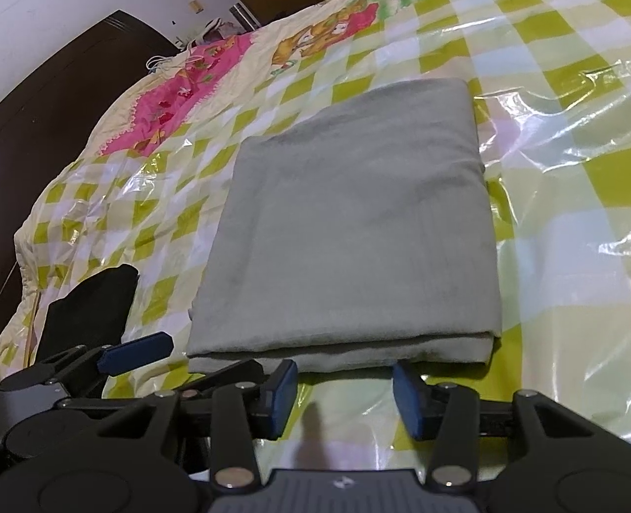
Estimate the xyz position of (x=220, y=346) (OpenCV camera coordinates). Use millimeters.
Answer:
(-56, 52, 208)

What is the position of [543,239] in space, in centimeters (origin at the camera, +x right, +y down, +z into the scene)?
(11.1, -1.0, 15.7)

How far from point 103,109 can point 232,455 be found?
4.588 feet

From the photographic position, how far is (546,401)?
0.073 m

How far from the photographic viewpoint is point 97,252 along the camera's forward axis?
612 mm

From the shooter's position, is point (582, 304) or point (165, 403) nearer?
point (165, 403)

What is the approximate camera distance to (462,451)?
0.197 ft

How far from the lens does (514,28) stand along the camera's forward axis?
0.279 metres

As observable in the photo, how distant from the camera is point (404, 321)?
0.157 m

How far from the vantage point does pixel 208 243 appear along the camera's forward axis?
37.4 centimetres

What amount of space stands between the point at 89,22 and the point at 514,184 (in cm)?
179.1

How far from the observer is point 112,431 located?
0.066 meters

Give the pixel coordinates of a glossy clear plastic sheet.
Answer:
(619,226)

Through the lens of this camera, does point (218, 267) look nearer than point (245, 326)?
No

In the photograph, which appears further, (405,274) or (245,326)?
(245,326)

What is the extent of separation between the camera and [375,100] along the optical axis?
0.275 meters

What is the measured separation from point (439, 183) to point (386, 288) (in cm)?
6.9

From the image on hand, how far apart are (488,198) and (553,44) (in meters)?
0.200
